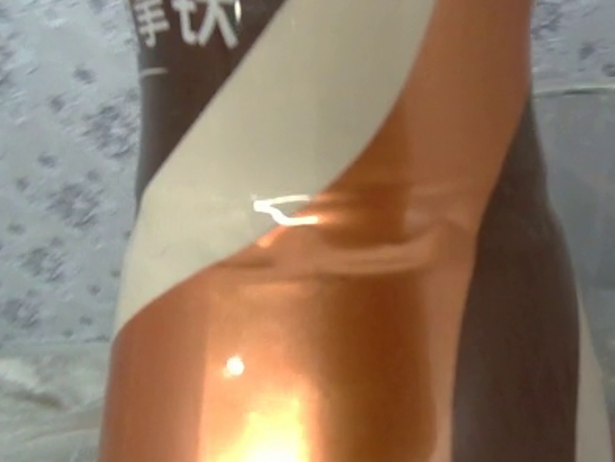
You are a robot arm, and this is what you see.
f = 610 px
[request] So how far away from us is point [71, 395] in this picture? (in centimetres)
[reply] 57.3
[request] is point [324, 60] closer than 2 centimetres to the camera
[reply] nope
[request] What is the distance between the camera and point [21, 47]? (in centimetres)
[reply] 39.6
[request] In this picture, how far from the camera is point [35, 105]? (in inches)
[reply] 16.8
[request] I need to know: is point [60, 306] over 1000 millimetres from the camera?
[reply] nope
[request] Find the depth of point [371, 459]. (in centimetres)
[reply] 4.9
